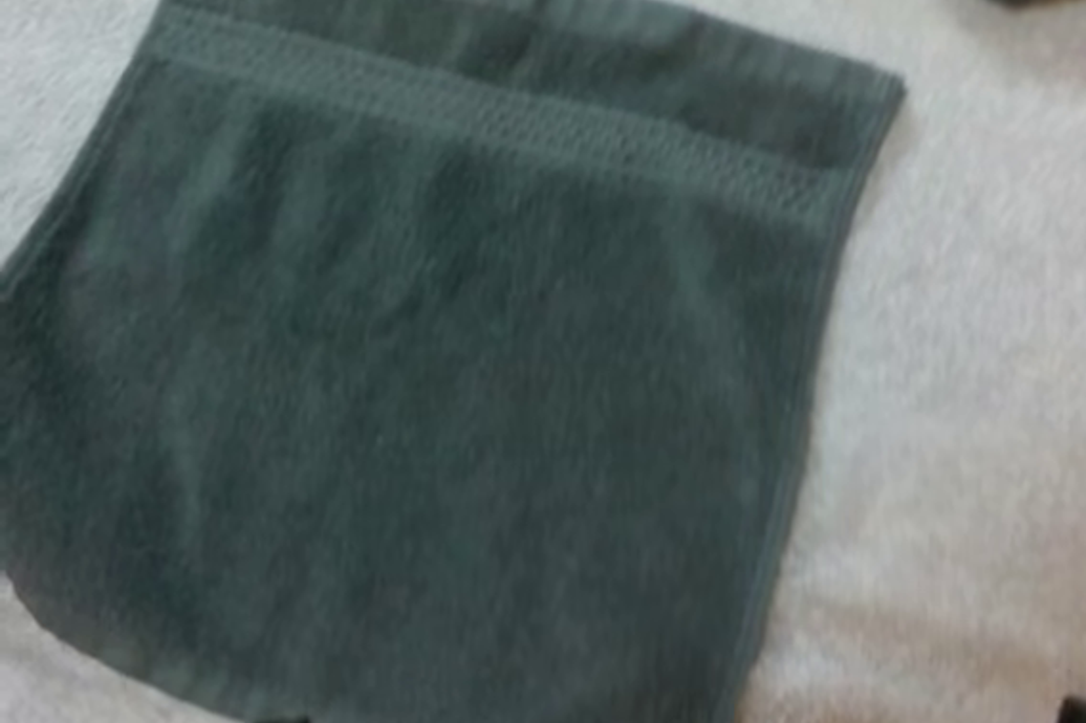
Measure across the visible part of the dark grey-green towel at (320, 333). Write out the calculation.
Actual size: about 30.2 cm
Opposite edges: (18, 254), (802, 461)
Apparent size = sqrt((802 - 18)^2 + (461 - 254)^2) = 811 px
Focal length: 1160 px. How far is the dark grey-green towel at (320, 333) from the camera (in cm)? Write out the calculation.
Distance = focal length * actual size / apparent size = 1160 * 30.2 / 811 = 43.2 cm
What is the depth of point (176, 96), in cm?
45.4
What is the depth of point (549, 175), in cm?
42.5
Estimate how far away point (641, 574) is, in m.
0.386
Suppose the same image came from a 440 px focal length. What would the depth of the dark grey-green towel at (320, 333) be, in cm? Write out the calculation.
Distance = focal length * actual size / apparent size = 440 * 30.2 / 811 = 16.4 cm
